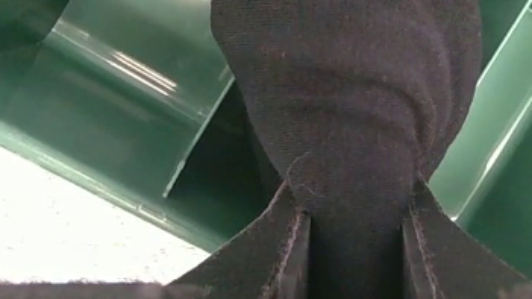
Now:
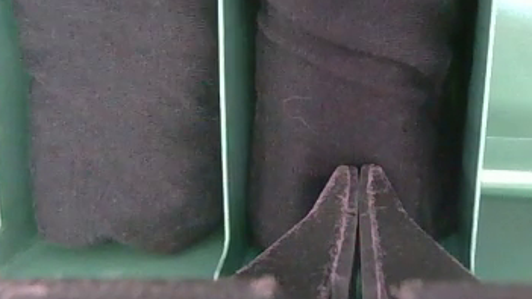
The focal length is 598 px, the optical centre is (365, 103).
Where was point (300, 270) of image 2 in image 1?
on the gripper
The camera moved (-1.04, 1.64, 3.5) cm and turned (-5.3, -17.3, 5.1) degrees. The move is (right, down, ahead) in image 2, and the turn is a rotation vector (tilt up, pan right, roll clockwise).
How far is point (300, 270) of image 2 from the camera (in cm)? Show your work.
Match in image 1: it moves with the camera, so can't triangulate
Estimated depth ≈ 8.3 cm
